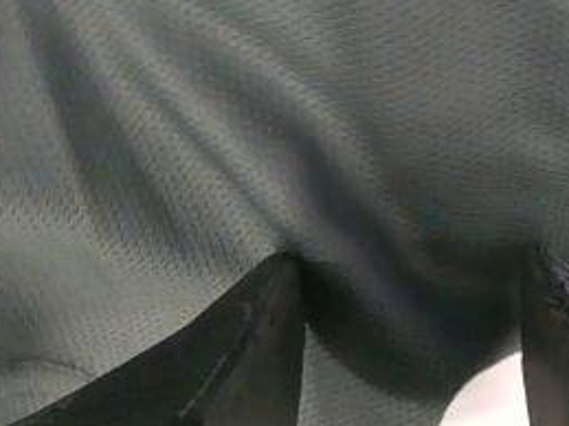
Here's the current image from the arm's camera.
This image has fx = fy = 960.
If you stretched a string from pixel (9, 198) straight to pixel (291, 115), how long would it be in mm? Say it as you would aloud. Forty-five millimetres
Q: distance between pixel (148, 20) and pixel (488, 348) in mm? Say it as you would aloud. Seventy-six millimetres
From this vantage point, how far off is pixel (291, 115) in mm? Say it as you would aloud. One hundred thirty-two millimetres
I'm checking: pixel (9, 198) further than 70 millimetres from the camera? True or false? True
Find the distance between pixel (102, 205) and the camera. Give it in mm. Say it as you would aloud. One hundred forty-six millimetres
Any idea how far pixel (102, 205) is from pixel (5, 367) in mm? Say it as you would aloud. Thirty-seven millimetres
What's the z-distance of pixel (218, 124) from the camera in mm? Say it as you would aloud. One hundred thirty-four millimetres
